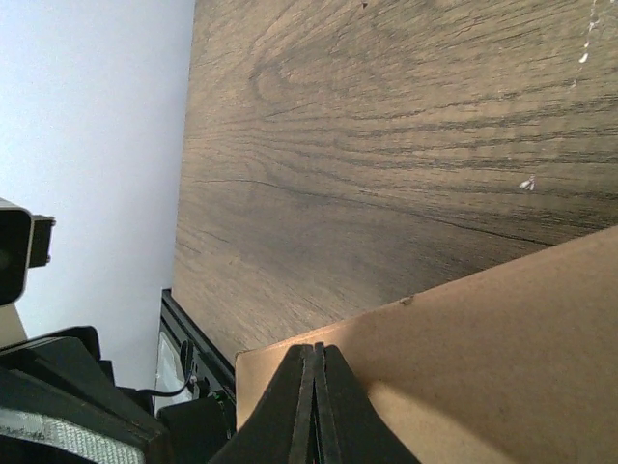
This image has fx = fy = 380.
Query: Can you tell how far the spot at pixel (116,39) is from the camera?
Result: 51.6 cm.
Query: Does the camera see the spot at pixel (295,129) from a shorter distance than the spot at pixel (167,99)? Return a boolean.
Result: True
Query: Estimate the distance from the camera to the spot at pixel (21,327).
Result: 16.9 cm.
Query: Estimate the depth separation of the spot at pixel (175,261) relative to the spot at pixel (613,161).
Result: 42.2 cm.
